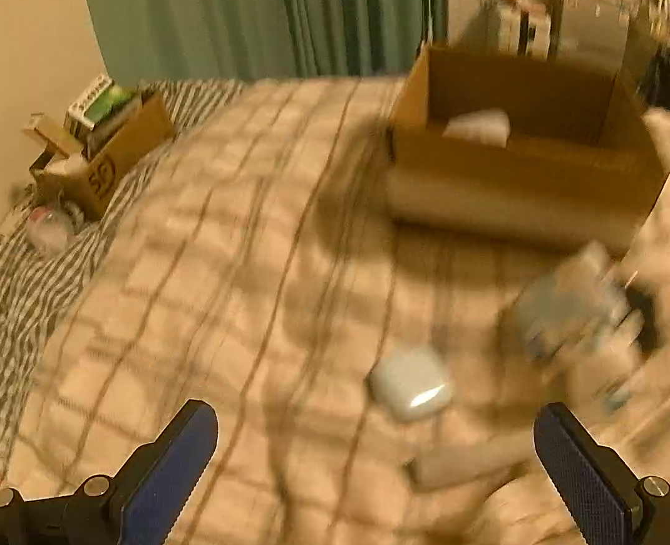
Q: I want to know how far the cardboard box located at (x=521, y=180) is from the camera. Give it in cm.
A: 24.7 centimeters
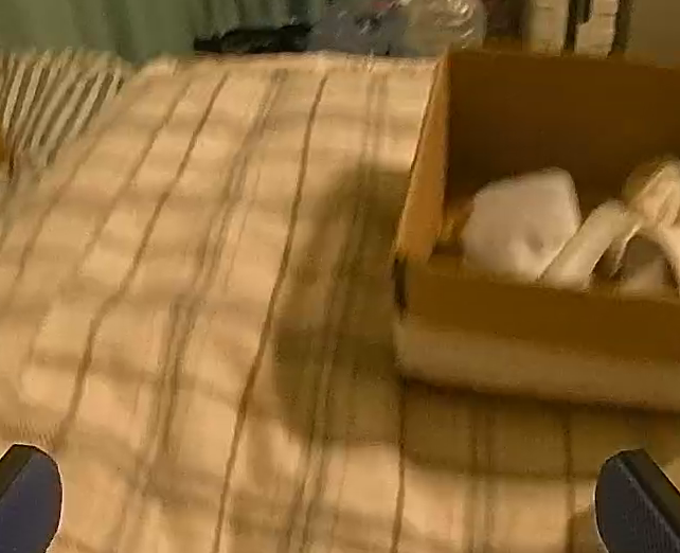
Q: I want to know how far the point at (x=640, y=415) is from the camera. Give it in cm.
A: 32.6 centimeters
